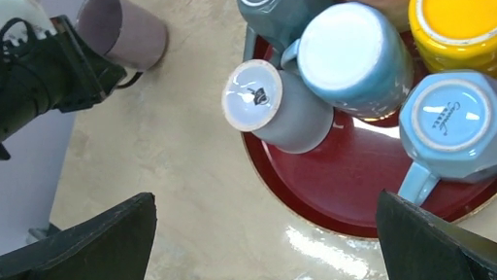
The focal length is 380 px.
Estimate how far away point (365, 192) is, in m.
0.380
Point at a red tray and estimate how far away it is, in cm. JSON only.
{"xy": [332, 185], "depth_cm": 39.8}
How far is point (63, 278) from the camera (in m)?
0.083
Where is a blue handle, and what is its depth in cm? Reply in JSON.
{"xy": [418, 183], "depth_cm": 28.2}
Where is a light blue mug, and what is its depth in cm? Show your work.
Pixel: (457, 120)
Edges: (457, 179), (458, 71)
Size in the image = √((458 - 457)² + (179 - 71)²) = 108 px
Actual size ≈ 7.4 cm
Depth = focal length × actual size / size in the image = 380 × 7.4 / 108 = 26.0 cm
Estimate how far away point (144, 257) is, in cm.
13.5
